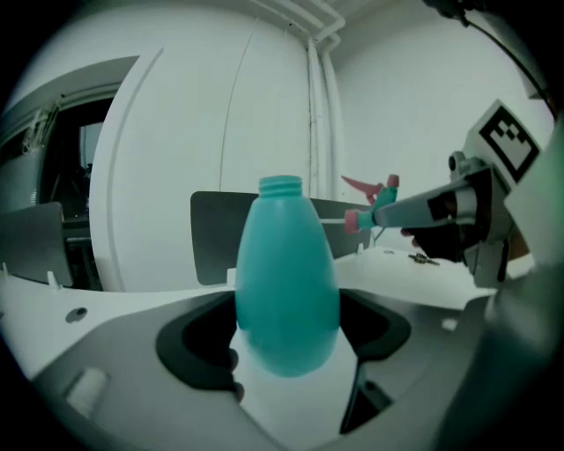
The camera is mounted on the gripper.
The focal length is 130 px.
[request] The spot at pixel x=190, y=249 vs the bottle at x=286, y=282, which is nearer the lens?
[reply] The bottle at x=286, y=282 is in front.
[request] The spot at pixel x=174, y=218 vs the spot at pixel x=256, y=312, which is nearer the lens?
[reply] The spot at pixel x=256, y=312 is in front.
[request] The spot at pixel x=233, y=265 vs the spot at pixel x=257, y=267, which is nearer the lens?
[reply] The spot at pixel x=257, y=267 is in front.
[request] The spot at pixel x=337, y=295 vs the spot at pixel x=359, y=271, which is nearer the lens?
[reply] The spot at pixel x=337, y=295 is in front.
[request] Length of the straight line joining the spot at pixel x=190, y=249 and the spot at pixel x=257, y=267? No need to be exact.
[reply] Close to 533 millimetres.
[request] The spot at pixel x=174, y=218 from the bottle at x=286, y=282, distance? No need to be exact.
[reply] The distance is about 546 millimetres.
